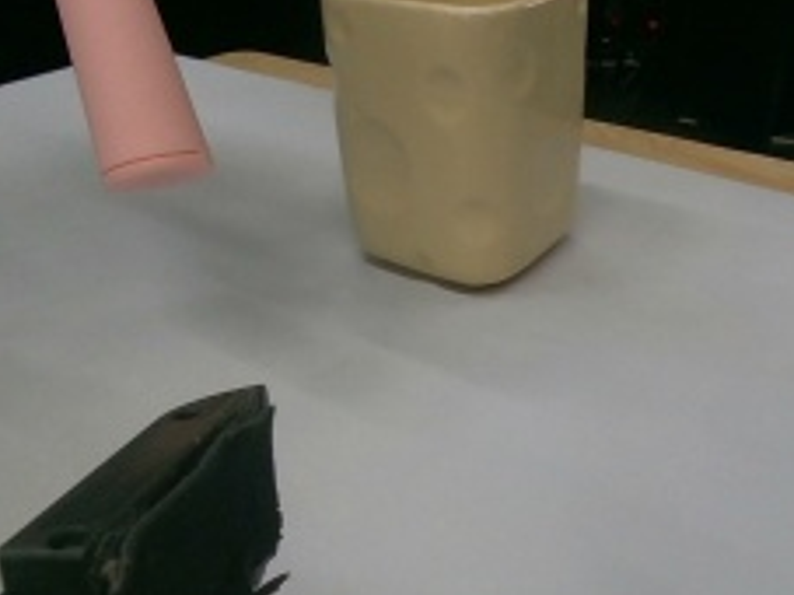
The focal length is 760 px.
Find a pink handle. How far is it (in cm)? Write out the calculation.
Location: (152, 145)
Endpoints: (81, 83), (172, 60)
Size in pixels = sqrt((172 - 81)**2 + (83 - 60)**2) = 94 px
Real size ~ 2.7 cm
Distance = focal length * real size / size in pixels = 760 * 2.7 / 94 = 21.8 cm
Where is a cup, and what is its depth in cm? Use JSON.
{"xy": [456, 40], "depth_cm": 25.4}
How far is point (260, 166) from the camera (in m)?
0.431
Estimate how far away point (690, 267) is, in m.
0.336
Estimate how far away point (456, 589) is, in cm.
20.1
